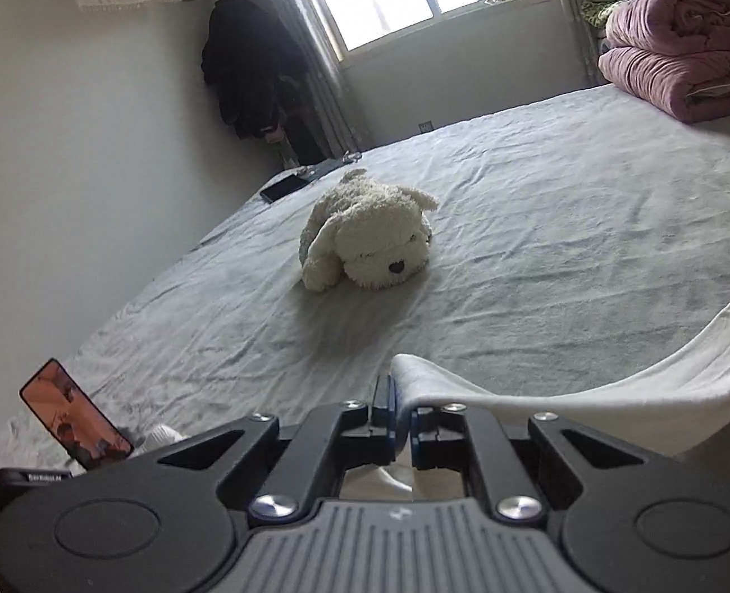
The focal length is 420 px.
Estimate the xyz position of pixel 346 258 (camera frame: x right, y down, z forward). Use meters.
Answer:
(-0.025, -0.052, 0.569)

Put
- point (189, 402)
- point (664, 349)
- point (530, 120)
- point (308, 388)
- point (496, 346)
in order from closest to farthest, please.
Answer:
point (664, 349) → point (496, 346) → point (308, 388) → point (189, 402) → point (530, 120)

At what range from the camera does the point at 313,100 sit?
96.69 inches

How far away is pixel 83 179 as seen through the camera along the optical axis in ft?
5.080

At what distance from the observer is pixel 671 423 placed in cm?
14.2

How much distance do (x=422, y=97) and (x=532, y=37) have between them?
78.7 cm

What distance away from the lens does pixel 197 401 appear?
0.493 meters

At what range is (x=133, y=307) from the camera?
3.520 ft

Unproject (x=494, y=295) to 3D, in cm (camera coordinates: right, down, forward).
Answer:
(13.8, -0.1, 43.0)

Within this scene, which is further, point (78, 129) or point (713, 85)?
point (78, 129)

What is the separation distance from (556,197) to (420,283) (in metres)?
0.256

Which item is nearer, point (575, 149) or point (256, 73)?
point (575, 149)

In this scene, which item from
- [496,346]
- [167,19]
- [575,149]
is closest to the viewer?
[496,346]

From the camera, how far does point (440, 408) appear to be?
4.39 inches

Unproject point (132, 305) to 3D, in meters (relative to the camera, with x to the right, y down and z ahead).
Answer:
(-0.686, 0.031, 1.094)

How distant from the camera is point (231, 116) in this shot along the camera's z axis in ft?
7.492

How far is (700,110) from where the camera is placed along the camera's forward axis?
576 millimetres

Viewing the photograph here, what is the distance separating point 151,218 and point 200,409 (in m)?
1.746

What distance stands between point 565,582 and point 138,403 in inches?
25.81

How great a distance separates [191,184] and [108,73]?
31.72 inches

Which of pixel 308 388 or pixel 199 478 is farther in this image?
pixel 308 388

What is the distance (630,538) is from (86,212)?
2046 mm

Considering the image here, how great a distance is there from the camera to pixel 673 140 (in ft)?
1.844
